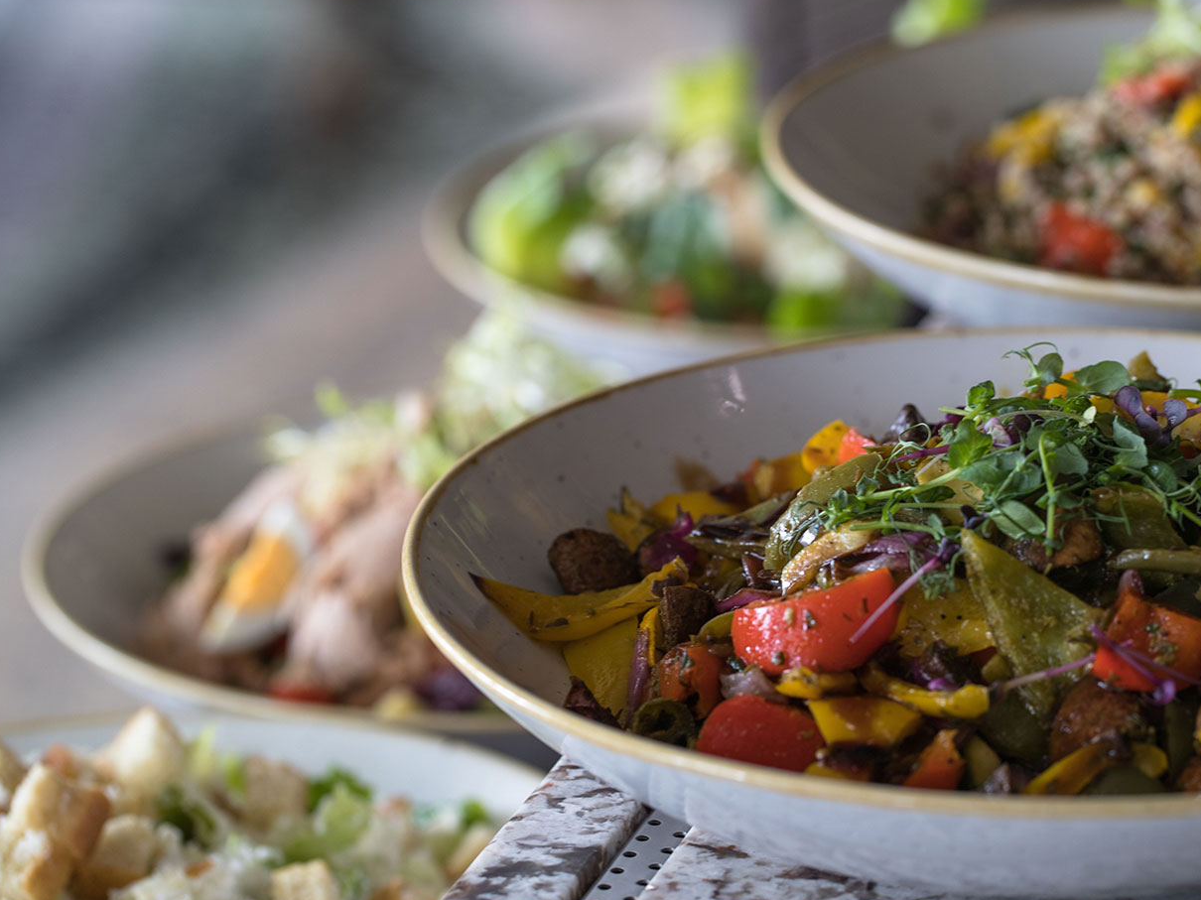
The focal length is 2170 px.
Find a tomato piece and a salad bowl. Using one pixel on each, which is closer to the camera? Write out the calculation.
Tomato piece: pixel (818, 626), depth ~ 43.0 cm
Salad bowl: pixel (130, 574), depth ~ 81.4 cm
Depths: 43.0 < 81.4
Closer to the camera: tomato piece
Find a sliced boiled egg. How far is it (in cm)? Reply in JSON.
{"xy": [259, 583], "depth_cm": 78.3}
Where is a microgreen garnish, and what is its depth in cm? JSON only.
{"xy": [1051, 468], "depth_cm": 43.5}
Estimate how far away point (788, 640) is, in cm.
43.2
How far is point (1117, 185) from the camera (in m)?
0.581
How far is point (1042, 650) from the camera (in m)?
0.428
